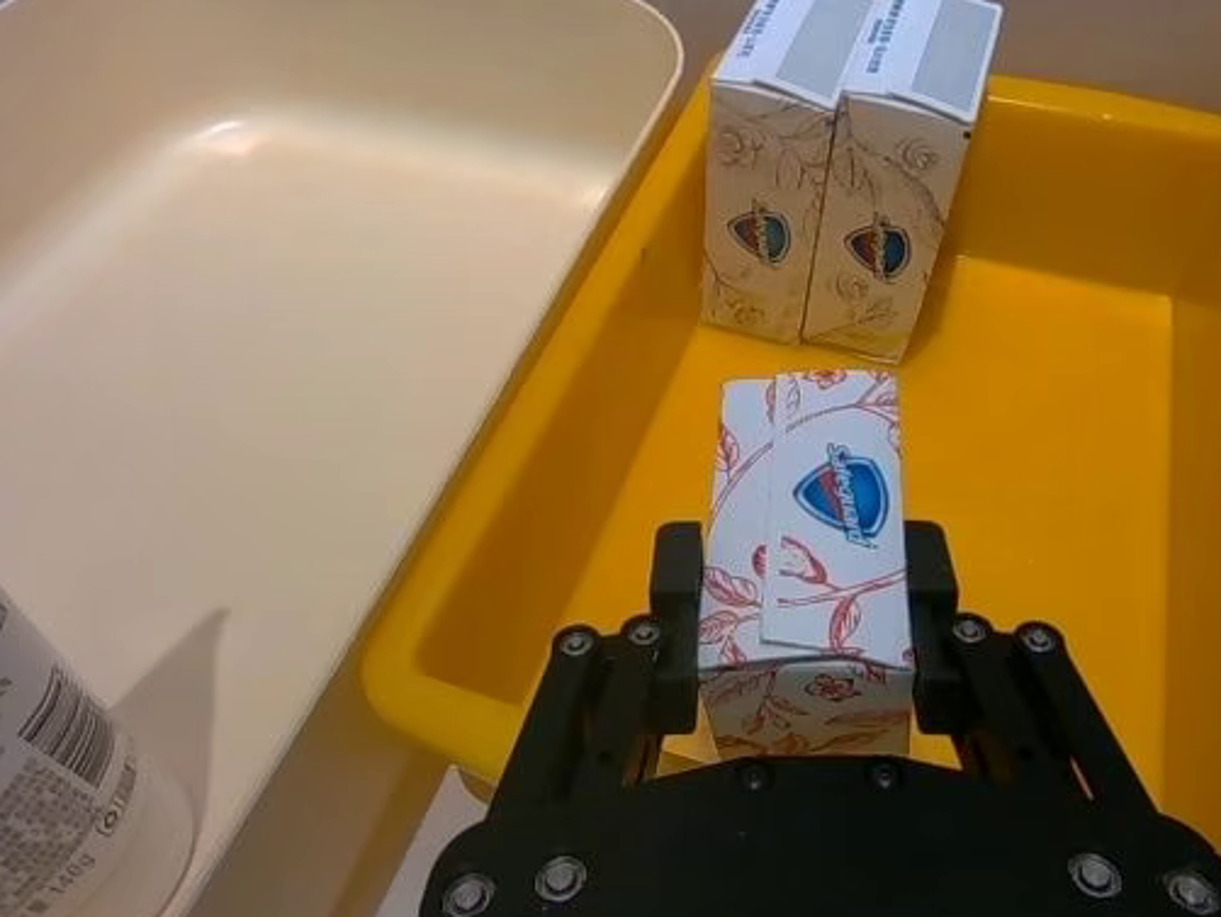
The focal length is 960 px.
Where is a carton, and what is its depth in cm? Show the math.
Position in the image: (927, 42)
Endpoints: (832, 153), (954, 186)
Span in the image = sqrt((954 - 832)^2 + (186 - 153)^2) = 126 px
True span ≈ 3.4 cm
Distance = focal length * true span / span in the image = 960 * 3.4 / 126 = 25.9 cm
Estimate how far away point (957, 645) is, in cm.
14.8
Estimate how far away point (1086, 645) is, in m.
0.26
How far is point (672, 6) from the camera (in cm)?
33.3
